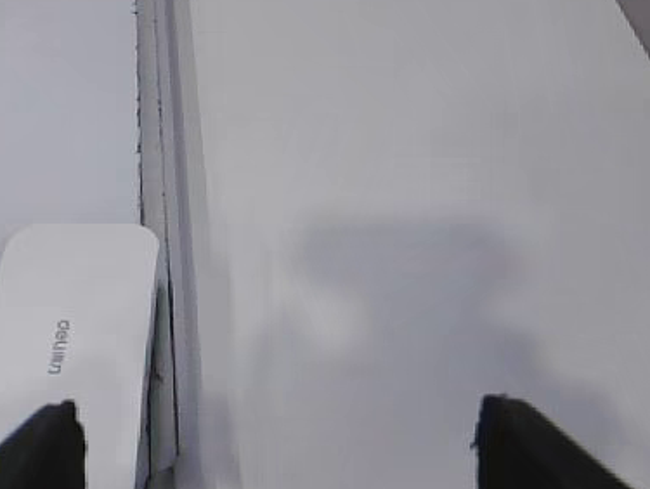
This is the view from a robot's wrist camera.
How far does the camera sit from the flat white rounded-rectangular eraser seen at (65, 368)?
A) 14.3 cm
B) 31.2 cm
B) 31.2 cm

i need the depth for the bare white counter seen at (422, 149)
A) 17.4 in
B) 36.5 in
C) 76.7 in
A) 17.4 in

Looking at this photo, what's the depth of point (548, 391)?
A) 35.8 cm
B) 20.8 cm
A) 35.8 cm

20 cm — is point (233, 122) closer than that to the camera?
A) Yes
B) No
B) No

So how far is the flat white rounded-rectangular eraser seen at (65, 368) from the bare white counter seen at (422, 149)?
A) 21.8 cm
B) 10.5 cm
A) 21.8 cm

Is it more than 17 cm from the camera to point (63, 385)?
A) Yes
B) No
A) Yes

